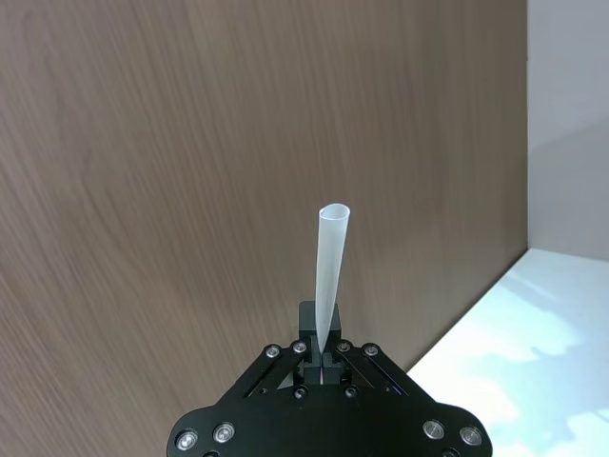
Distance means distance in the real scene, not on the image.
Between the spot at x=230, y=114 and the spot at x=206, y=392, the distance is 23.7 cm.
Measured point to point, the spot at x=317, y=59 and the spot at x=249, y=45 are 7.1 cm apart.
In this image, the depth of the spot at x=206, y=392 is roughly 32.7 cm.
